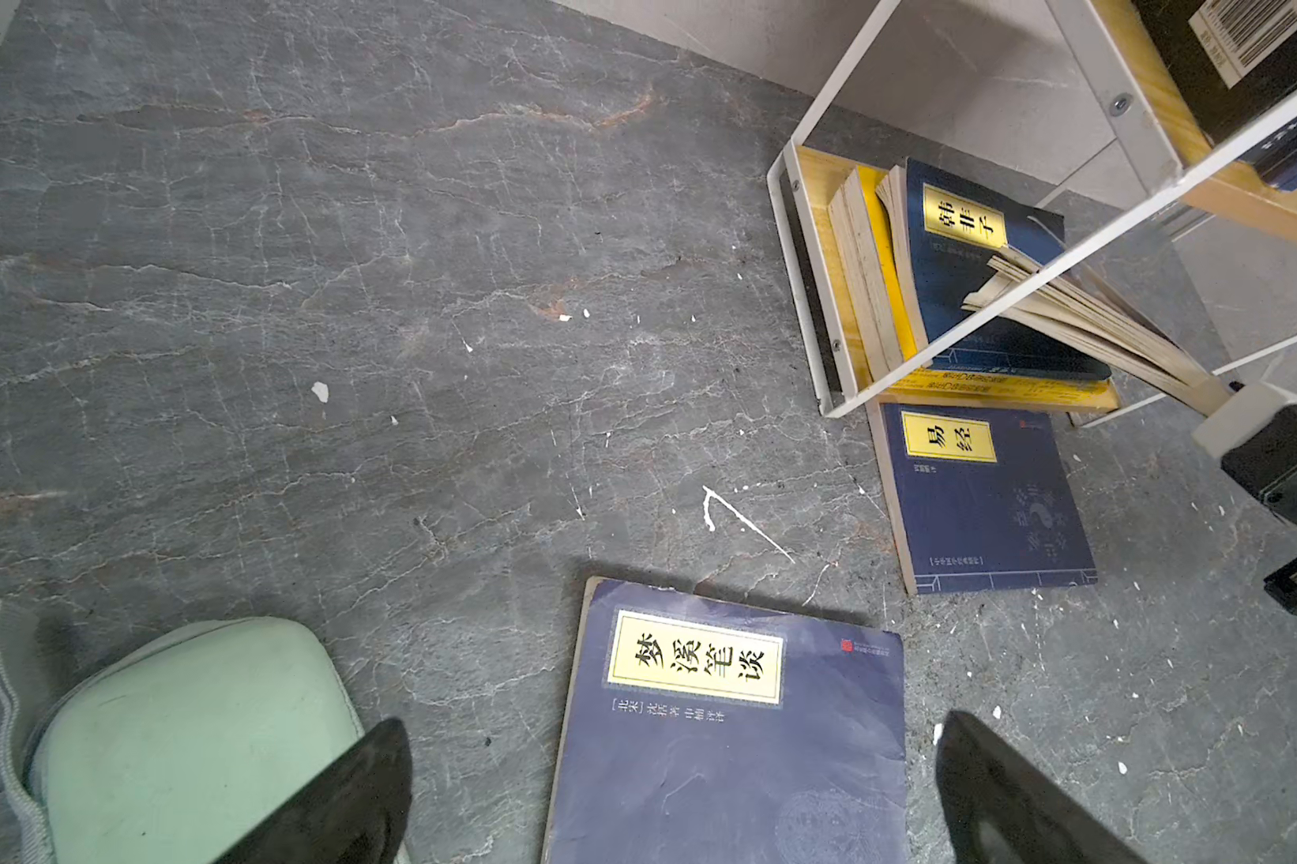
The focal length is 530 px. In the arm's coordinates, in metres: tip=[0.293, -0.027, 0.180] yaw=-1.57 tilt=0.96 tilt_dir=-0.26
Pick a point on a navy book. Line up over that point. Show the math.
Navy book: at (728, 781)
Where the gripper would land: (543, 736)
Gap right in the picture ≈ 0.089 m
Gap up in the picture ≈ -0.019 m
Picture right, in the arm's axes = (cos(yaw), sin(yaw)) = (cos(-1.57), sin(-1.57)) = (0.001, -1.000)
Picture up, in the arm's axes = (-sin(yaw), cos(yaw)) = (1.000, 0.001)
Move = gap right * picture right + gap up * picture up = 0.089 * (0.001, -1.000) + (-0.019) * (1.000, 0.001) = (-0.019, -0.089) m
Target = tip + move = (0.293, -0.027) + (-0.019, -0.089) = (0.274, -0.116) m
Length of the move = sqrt((-0.019)^2 + (-0.089)^2) = 0.091 m
Lined up to begin with (within 0.02 m)? 0.091 >= 0.02, so no
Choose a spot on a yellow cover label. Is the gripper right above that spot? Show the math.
Yellow cover label: at (681, 656)
Where the gripper would land: (543, 736)
Gap right in the picture ≈ 0.062 m
Gap up in the picture ≈ 0.032 m
Picture right, in the arm's axes = (cos(yaw), sin(yaw)) = (cos(-1.57), sin(-1.57)) = (0.001, -1.000)
Picture up, in the arm's axes = (-sin(yaw), cos(yaw)) = (1.000, 0.001)
Move = gap right * picture right + gap up * picture up = 0.062 * (0.001, -1.000) + 0.032 * (1.000, 0.001) = (0.032, -0.062) m
Target = tip + move = (0.293, -0.027) + (0.032, -0.062) = (0.325, -0.089) m
Length of the move = sqrt(0.032^2 + (-0.062)^2) = 0.070 m
Lined up (within 0.02 m)? 0.070 >= 0.02, so no
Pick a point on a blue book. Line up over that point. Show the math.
Blue book: at (965, 219)
Where the gripper would land: (543, 736)
Gap right in the picture ≈ 0.234 m
Gap up in the picture ≈ 0.284 m
Picture right, in the arm's axes = (cos(yaw), sin(yaw)) = (cos(-1.57), sin(-1.57)) = (0.001, -1.000)
Picture up, in the arm's axes = (-sin(yaw), cos(yaw)) = (1.000, 0.001)
Move = gap right * picture right + gap up * picture up = 0.234 * (0.001, -1.000) + 0.284 * (1.000, 0.001) = (0.284, -0.234) m
Target = tip + move = (0.293, -0.027) + (0.284, -0.234) = (0.577, -0.261) m
Length of the move = sqrt(0.284^2 + (-0.234)^2) = 0.368 m
Lined up to begin with (within 0.02 m)? 0.368 >= 0.02, so no
